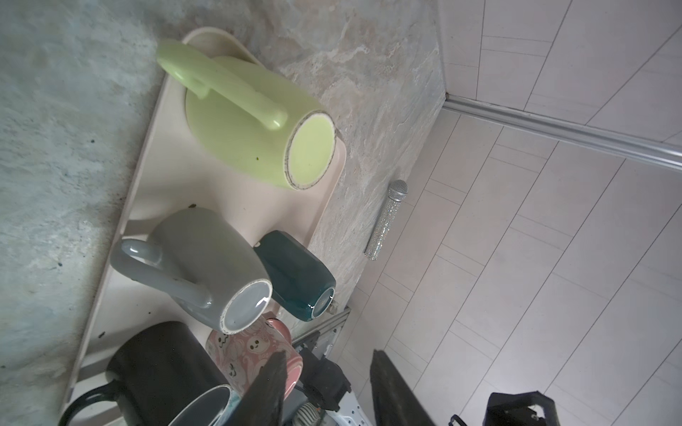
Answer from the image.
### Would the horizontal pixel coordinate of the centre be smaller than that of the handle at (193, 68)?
No

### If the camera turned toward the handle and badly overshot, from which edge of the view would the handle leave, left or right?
Right

